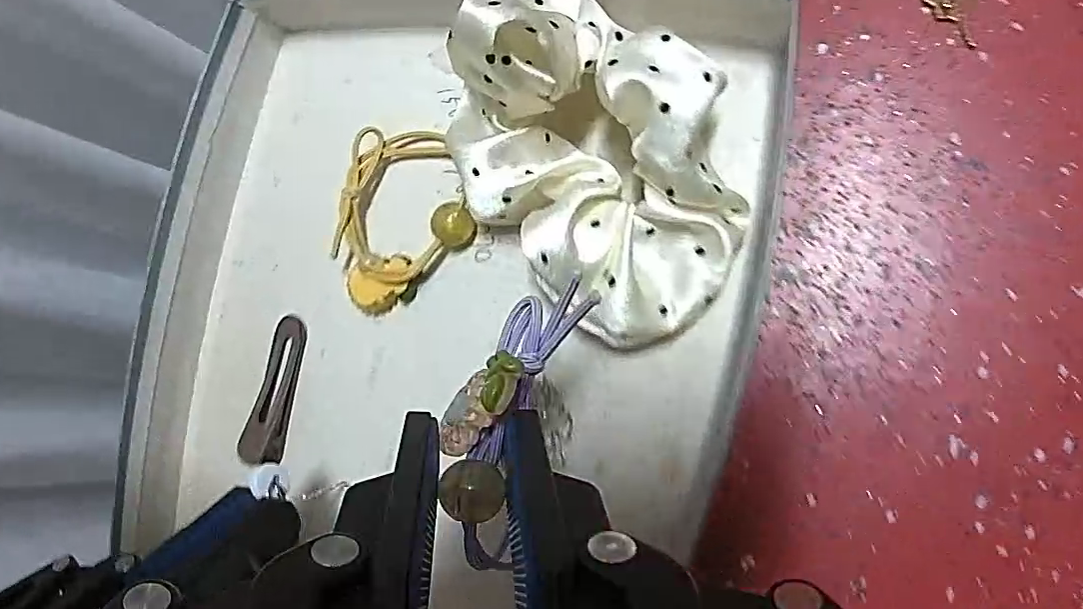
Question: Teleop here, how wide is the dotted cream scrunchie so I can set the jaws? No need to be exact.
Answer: around 7 centimetres

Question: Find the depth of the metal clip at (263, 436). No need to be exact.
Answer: around 21 centimetres

